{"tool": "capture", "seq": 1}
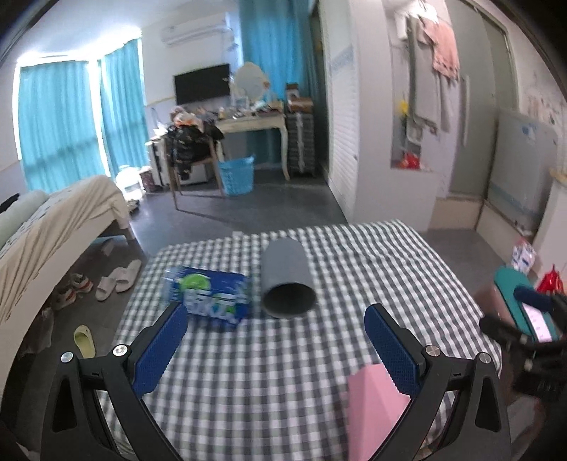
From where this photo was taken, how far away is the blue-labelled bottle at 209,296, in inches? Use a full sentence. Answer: The blue-labelled bottle at 209,296 has a depth from the camera of 9.6 inches.
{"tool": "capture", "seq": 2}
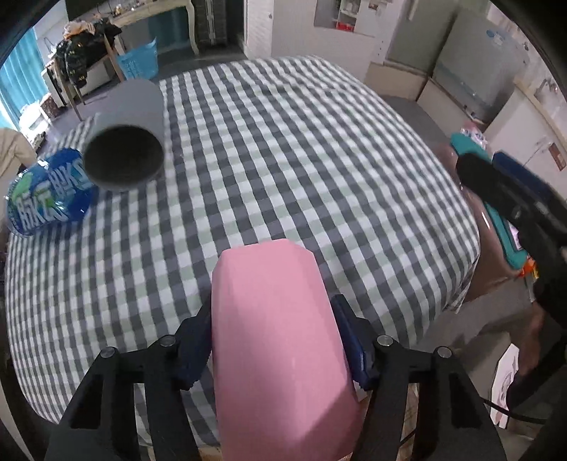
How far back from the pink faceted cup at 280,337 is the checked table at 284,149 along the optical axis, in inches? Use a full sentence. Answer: From the viewpoint, the checked table at 284,149 is farther than the pink faceted cup at 280,337 by approximately 4.2 inches.
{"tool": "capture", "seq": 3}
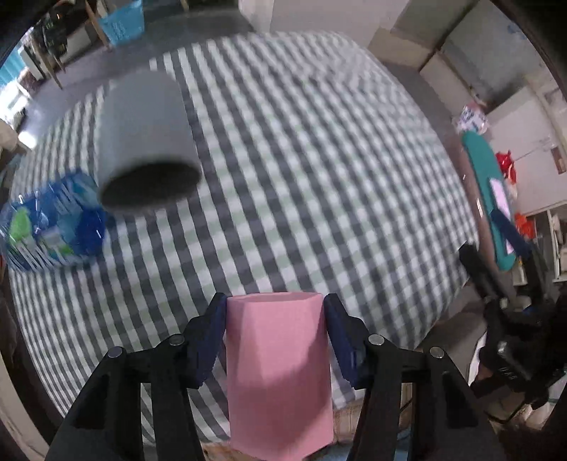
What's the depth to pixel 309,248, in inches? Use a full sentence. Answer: Relative to the camera, pixel 309,248 sits at a depth of 6.2 inches.
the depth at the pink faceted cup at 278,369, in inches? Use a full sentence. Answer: From the lens, the pink faceted cup at 278,369 is about 3.3 inches away.
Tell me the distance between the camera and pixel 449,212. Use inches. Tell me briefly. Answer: Pixel 449,212 is at a depth of 7.2 inches.
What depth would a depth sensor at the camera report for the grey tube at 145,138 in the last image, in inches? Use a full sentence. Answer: Seen from the camera, the grey tube at 145,138 in the last image lies at a depth of 3.5 inches.
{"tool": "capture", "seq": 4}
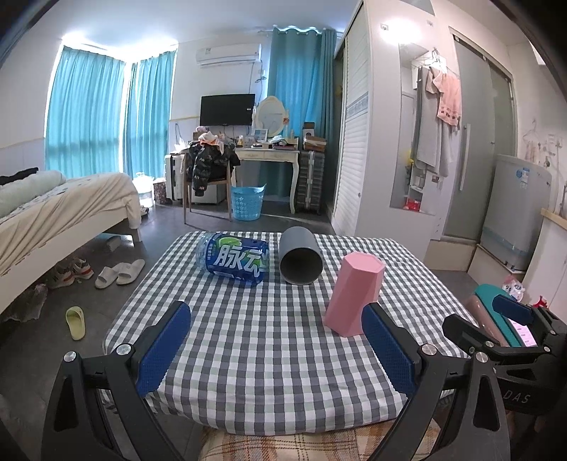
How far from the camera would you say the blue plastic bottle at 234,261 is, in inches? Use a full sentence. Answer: The blue plastic bottle at 234,261 appears at a camera distance of 12.8 inches.
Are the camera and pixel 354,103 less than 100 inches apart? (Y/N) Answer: Y
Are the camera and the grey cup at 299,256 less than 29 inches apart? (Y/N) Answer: Y
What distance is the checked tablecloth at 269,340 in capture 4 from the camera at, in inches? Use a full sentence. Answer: The checked tablecloth at 269,340 in capture 4 sits 9.6 inches from the camera.
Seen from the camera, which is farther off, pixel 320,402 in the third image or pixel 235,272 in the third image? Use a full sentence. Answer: Of pixel 320,402 in the third image and pixel 235,272 in the third image, the camera is farther from pixel 235,272 in the third image.
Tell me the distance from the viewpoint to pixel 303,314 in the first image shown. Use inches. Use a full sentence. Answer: From the lens, pixel 303,314 in the first image shown is about 11.2 inches away.
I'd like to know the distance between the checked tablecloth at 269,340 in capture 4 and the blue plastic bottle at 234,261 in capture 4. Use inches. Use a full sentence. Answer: The Euclidean distance from the checked tablecloth at 269,340 in capture 4 to the blue plastic bottle at 234,261 in capture 4 measures 5.3 inches.
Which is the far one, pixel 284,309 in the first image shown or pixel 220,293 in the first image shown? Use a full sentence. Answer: Out of pixel 284,309 in the first image shown and pixel 220,293 in the first image shown, the one further from the camera is pixel 284,309 in the first image shown.
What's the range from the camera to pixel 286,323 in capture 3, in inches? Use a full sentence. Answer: As far as I can tell, pixel 286,323 in capture 3 is 3.7 inches from the camera.
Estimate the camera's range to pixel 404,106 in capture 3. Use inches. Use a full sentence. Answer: The range from the camera to pixel 404,106 in capture 3 is 7.8 inches.
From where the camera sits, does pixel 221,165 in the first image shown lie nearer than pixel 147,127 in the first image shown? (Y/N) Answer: Y
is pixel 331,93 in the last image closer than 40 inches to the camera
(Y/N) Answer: N
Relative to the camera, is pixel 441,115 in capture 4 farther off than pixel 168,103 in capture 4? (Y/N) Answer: N
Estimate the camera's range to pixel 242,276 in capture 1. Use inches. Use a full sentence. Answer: The z-distance from the camera to pixel 242,276 in capture 1 is 10.8 inches.
